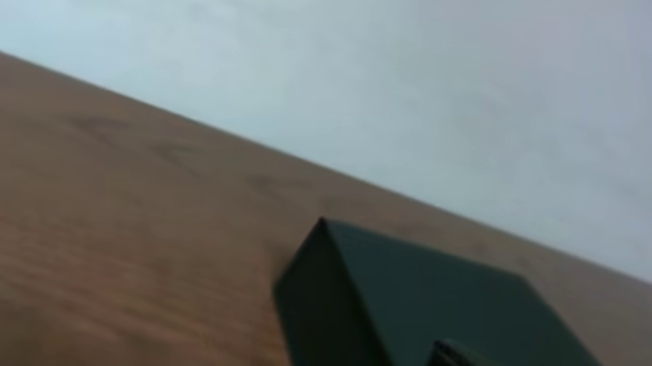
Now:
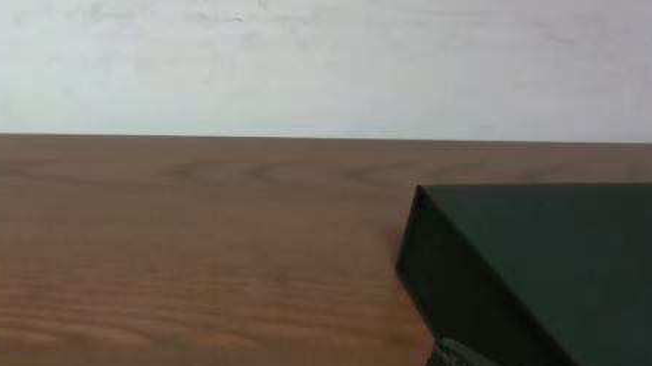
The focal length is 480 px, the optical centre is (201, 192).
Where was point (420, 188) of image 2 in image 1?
[322, 220]
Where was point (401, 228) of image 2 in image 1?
[286, 249]
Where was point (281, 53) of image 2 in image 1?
[223, 37]
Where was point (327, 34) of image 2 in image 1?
[272, 35]
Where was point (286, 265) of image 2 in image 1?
[169, 258]
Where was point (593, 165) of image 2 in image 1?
[453, 235]
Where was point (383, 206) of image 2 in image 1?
[275, 222]
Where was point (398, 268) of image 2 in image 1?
[275, 289]
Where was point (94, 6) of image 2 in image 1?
out of view
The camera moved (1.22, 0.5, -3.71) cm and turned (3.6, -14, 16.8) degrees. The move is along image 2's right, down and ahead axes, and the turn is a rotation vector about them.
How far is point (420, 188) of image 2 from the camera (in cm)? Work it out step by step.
Match in image 1: (322, 220)
Lens distortion: small
Without the rotation = (322, 220) rotated by (-3.6, 14, -16.8) degrees = (465, 196)
Disparity in x = 465 - 420 = 45 px
Pixels from centre = 465 - 201 = 264 px
Depth = (focal length * move right - pixels from centre * move ahead) / disparity = (480 * 1.22 - 264 * (-3.71)) / 45 = (585.6 - (-979.44)) / 45 = 1565.04 / 45 = 34.8 cm
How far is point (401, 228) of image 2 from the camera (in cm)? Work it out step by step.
Match in image 1: (286, 249)
Lens distortion: small
Without the rotation = (286, 249) rotated by (-3.6, 14, -16.8) degrees = (434, 238)
Disparity in x = 434 - 401 = 33 px
Pixels from centre = 434 - 201 = 233 px
Depth = (focal length * move right - pixels from centre * move ahead) / disparity = (480 * 1.22 - 233 * (-3.71)) / 33 = (585.6 - (-864.43)) / 33 = 1450.03 / 33 = 43.9 cm
